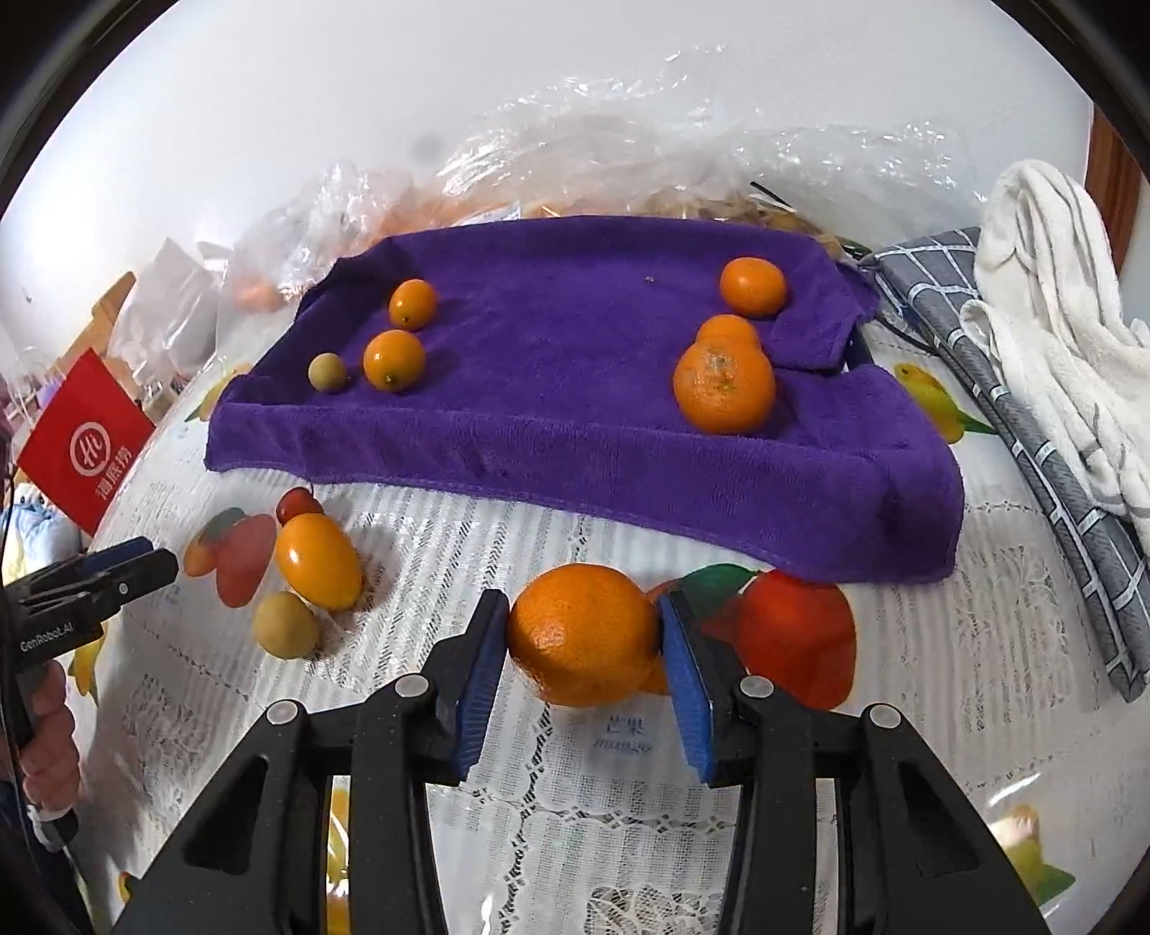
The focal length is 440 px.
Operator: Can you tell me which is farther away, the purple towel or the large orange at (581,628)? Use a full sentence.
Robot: In terms of distance to the camera, between the purple towel and the large orange at (581,628) the larger belongs to the purple towel.
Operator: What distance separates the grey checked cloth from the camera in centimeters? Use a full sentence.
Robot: The camera's distance to the grey checked cloth comes out to 19.8 centimeters.
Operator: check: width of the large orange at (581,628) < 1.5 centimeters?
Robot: no
